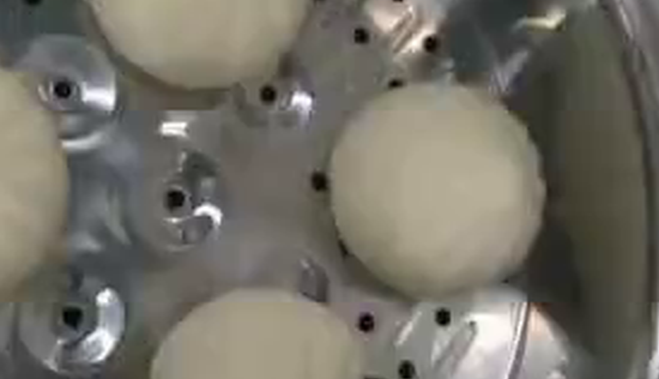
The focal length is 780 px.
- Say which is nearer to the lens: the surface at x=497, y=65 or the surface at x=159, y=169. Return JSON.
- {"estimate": "surface at x=159, y=169"}
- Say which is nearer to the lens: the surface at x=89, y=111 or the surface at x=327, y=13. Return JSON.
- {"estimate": "surface at x=89, y=111"}
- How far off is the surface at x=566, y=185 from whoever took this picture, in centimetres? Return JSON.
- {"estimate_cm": 27}
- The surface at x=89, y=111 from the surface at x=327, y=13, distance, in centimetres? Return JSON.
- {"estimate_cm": 10}
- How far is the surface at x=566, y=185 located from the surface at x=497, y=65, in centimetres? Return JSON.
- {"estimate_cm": 5}
